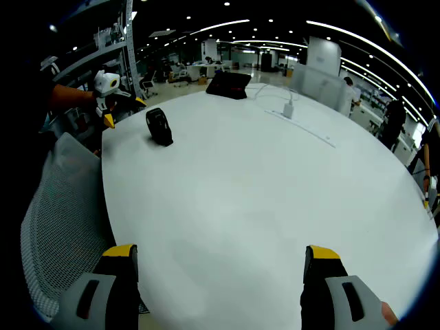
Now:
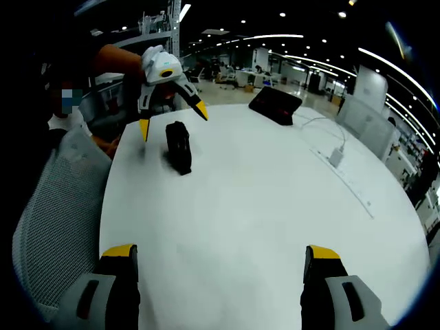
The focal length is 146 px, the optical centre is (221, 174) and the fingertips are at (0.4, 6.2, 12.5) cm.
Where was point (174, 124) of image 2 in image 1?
[152, 111]
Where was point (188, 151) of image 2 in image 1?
[168, 128]
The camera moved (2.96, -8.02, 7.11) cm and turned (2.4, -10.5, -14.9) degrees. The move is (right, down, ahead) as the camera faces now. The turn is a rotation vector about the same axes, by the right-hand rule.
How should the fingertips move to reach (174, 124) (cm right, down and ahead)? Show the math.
Same point in image 1: (152, 111)
Lens distortion: too large to triangulate
Depth: about 30.0 cm
Right of the camera: about -10.6 cm
Down from the camera: about -11.1 cm
Offset = (right, down, depth) - fingertips = (-10.6, -11.1, 30.0) - (0.4, 6.2, 12.5) = (-11.0, -17.3, 17.5) cm
Between the fingers? no
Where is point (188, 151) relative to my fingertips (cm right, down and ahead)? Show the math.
Same point in image 1: (168, 128)
Lens distortion: too large to triangulate
Depth: about 29.8 cm
Right of the camera: about -7.1 cm
Down from the camera: about -4.8 cm
Offset = (right, down, depth) - fingertips = (-7.1, -4.8, 29.8) - (0.4, 6.2, 12.5) = (-7.5, -11.0, 17.3) cm
Between the fingers? no
